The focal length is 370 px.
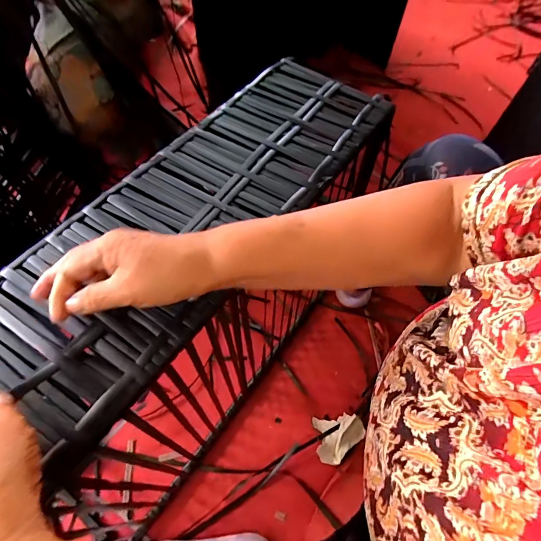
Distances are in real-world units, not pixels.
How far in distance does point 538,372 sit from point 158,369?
0.26 meters

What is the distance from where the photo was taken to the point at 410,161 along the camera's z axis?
53.4cm

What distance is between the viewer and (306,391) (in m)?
0.78

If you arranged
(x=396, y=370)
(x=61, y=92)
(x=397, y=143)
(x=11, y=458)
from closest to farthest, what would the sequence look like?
(x=11, y=458)
(x=396, y=370)
(x=61, y=92)
(x=397, y=143)

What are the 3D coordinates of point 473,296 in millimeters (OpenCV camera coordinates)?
(150, 19, 271)

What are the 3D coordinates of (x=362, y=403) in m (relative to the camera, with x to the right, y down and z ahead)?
(0.191, 0.276, 0.764)

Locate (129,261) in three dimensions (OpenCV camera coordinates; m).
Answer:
(-0.102, -0.007, 0.266)

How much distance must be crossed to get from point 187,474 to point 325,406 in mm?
297

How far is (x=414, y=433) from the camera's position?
0.903 ft

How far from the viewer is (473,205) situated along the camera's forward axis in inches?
10.77

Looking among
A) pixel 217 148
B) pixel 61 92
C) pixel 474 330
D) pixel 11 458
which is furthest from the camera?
pixel 61 92

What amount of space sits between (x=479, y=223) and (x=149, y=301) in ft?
0.81

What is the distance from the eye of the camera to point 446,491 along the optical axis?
0.23 metres

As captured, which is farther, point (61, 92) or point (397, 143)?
point (397, 143)

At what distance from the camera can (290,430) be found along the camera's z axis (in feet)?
2.42

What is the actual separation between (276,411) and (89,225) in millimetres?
539

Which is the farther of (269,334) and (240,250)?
(269,334)

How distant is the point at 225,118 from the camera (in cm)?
46.6

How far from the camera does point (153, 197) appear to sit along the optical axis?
1.305 ft

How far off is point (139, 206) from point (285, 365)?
516 millimetres

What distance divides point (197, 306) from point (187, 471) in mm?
486

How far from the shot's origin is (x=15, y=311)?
1.068 feet

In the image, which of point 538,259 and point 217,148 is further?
point 217,148
